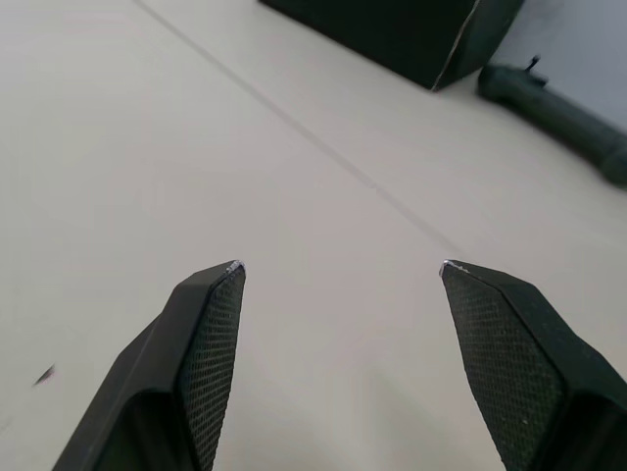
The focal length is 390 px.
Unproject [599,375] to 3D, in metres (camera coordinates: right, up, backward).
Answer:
(0.043, -0.021, -0.057)

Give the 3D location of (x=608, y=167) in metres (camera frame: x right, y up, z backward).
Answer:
(0.306, 0.070, -0.391)

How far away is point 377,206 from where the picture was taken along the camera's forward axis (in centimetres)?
27.3

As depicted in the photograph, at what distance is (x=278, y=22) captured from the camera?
521mm

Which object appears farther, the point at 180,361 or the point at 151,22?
the point at 151,22

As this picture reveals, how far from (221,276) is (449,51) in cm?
42.8

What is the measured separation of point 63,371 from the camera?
14.5cm

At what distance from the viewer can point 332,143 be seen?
1.050ft

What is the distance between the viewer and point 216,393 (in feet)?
0.242

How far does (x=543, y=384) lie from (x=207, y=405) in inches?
2.22

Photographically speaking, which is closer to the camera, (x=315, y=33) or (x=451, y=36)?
(x=451, y=36)

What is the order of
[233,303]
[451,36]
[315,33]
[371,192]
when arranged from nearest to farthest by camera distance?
[233,303] → [371,192] → [451,36] → [315,33]

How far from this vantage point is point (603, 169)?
39.5 cm

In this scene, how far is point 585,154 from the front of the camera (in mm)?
418

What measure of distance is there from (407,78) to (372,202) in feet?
0.863

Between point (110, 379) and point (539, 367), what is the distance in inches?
2.70

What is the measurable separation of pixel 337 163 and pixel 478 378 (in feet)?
0.774

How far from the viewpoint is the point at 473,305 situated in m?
0.084

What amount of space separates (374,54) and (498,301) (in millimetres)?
462

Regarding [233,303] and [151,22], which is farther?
[151,22]

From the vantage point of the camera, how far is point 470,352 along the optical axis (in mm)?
86

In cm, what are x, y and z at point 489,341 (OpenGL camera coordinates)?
(3.5, -2.1, -7.6)

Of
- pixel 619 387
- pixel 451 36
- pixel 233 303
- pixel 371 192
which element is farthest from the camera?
pixel 451 36
